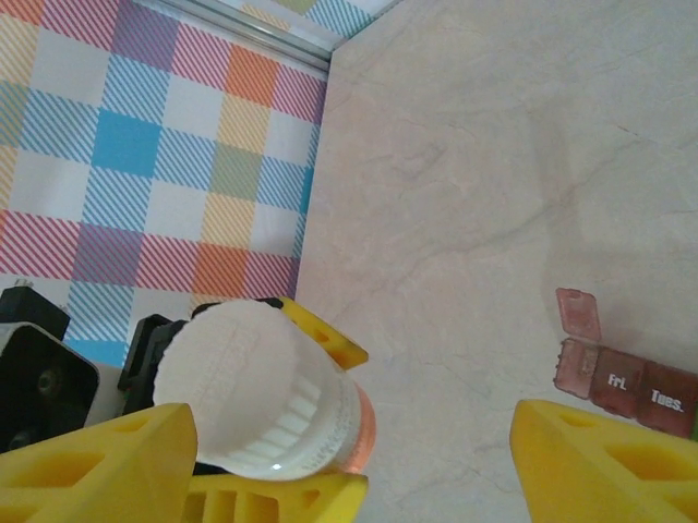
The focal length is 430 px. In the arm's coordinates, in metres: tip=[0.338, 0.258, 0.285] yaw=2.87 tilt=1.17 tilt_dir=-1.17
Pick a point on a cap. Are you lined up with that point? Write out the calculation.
Cap: pixel (235, 387)
Spot straight below the gripper: right of the picture
Offset right in the picture: about -0.023 m
Offset up in the picture: about 0.008 m
Picture right, in the arm's axes = (cos(yaw), sin(yaw)) = (cos(2.87), sin(2.87)) = (-0.963, 0.268)
Picture up, in the arm's axes = (-sin(yaw), cos(yaw)) = (-0.268, -0.963)
Move = offset right * picture right + offset up * picture up = -0.023 * (-0.963, 0.268) + 0.008 * (-0.268, -0.963) = (0.020, -0.014) m
Goal = tip + move = (0.338, 0.258) + (0.020, -0.014) = (0.358, 0.244) m
Distance to move = sqrt(0.020^2 + (-0.014)^2) = 0.024 m
Lined up (within 0.02 m)? 0.024 >= 0.02, so no
